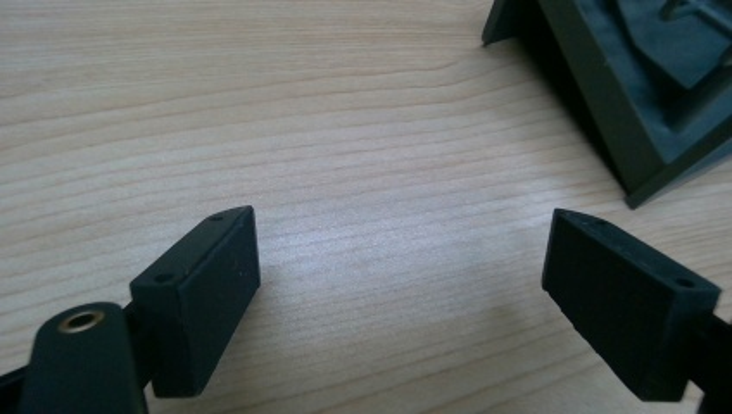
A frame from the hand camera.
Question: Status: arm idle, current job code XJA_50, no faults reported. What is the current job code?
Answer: The current job code is XJA_50.

Question: How far would I have to move to get from the spot located at x=622, y=95 to pixel x=484, y=181 in a straight line? In cm, please. Digits only.
Answer: 5.5

Question: What distance is pixel x=484, y=181 from the camera at? In cm, please. Digits only.
Answer: 13.3

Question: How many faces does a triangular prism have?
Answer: A triangular prism has five faces.

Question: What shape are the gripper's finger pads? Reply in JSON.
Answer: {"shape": "rectangular block"}

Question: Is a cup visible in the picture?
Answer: No, there is no cup in view.

Question: Given the spot located at x=622, y=95 and pixel x=140, y=31, return the one closer to the camera.
Answer: spot located at x=622, y=95

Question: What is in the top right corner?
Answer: It is a dark, angular object with raised edges and a recessed inside.

Question: Where along the depth axis is pixel x=458, y=364, counting from the camera? In cm, please. Digits only.
Answer: 10.2

